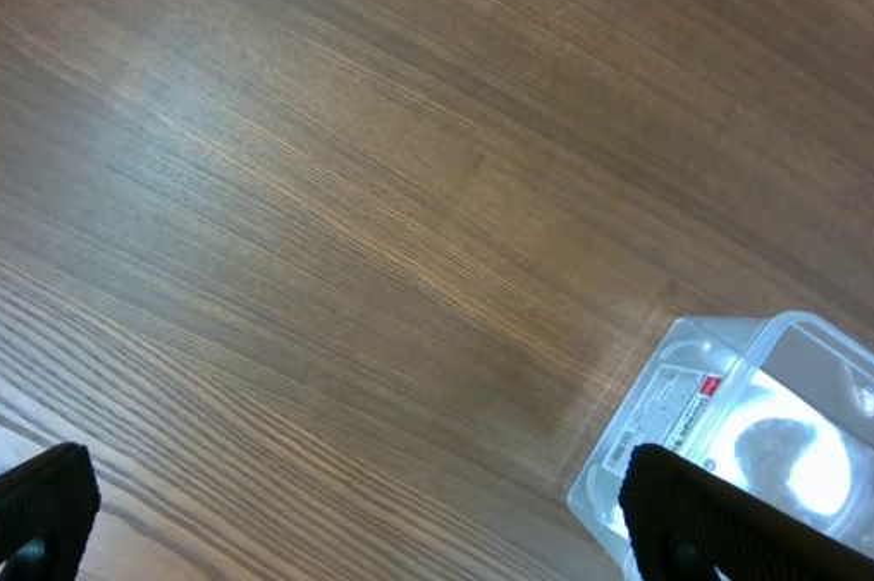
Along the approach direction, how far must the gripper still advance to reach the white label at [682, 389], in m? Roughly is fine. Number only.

0.21

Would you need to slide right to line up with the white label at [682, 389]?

yes

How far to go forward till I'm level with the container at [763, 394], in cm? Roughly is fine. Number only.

26

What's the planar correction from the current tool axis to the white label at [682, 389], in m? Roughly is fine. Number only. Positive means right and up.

0.20, -0.14

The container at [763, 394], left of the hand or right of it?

right

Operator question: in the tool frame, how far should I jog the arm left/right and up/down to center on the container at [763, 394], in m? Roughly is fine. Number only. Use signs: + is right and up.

0.29, -0.19

